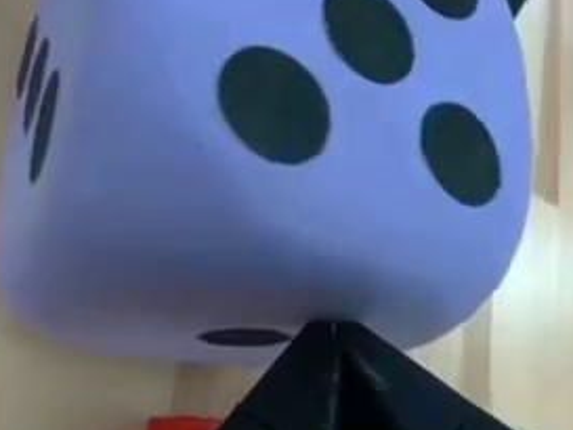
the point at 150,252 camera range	8.9 cm
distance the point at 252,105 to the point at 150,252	2.3 cm
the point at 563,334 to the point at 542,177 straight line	5.8 cm
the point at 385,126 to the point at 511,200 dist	2.6 cm
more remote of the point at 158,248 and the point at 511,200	the point at 511,200
